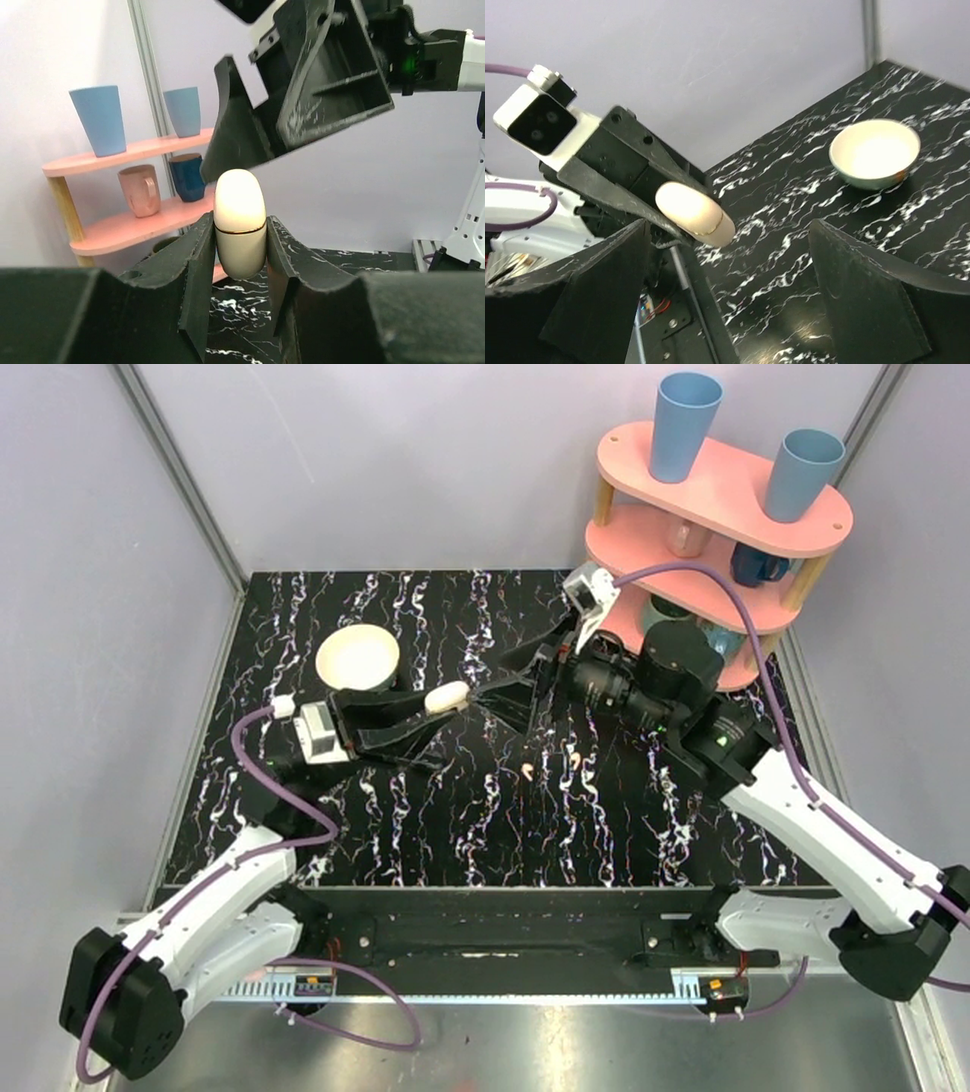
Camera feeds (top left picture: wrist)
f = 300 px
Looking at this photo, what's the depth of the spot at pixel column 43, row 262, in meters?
Roughly 0.635 meters from the viewpoint.
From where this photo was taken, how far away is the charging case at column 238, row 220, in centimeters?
I'd say 11.9 centimeters.
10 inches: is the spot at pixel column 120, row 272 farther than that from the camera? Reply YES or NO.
YES
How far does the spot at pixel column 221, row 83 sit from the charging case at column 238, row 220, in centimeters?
Roughly 17.6 centimeters in a straight line.
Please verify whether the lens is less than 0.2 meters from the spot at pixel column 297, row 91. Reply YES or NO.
YES
